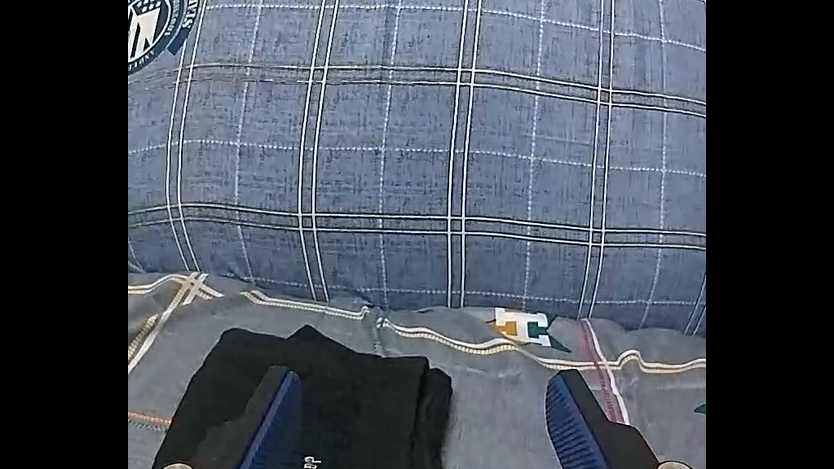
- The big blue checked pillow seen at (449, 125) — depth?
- 503mm
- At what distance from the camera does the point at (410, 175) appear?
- 507mm
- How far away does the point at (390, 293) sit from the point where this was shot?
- 539mm
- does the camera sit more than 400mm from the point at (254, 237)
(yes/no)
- Yes
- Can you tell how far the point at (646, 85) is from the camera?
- 502mm
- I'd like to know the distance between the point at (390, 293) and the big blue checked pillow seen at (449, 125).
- 189mm
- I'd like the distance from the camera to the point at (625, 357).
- 446mm
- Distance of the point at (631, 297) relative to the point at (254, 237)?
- 423mm
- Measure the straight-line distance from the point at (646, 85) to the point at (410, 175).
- 283mm
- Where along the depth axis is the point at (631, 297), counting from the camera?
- 533mm
